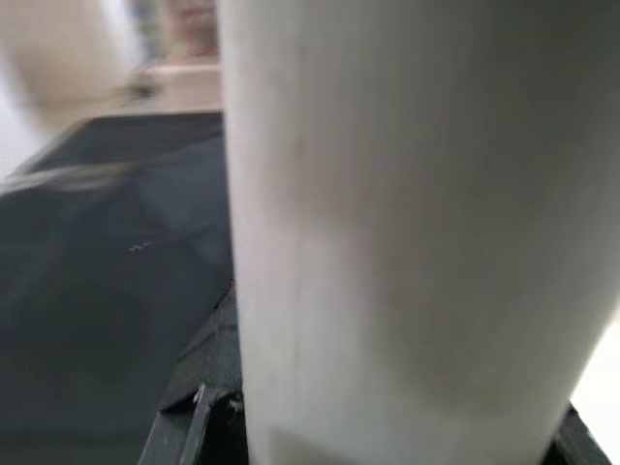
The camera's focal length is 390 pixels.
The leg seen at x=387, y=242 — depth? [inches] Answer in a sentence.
Seen from the camera, the leg seen at x=387, y=242 lies at a depth of 1.8 inches.
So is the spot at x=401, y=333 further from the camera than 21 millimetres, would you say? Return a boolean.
True
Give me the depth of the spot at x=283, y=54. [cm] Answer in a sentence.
Along the camera's viewing axis, the spot at x=283, y=54 is 4.3 centimetres out.
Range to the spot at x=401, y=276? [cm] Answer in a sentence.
The range from the camera to the spot at x=401, y=276 is 4.8 centimetres.
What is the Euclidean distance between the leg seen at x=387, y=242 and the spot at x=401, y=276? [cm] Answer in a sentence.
The Euclidean distance from the leg seen at x=387, y=242 to the spot at x=401, y=276 measures 0.5 centimetres.
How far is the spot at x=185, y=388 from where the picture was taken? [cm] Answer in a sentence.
Relative to the camera, the spot at x=185, y=388 sits at a depth of 6.6 centimetres.
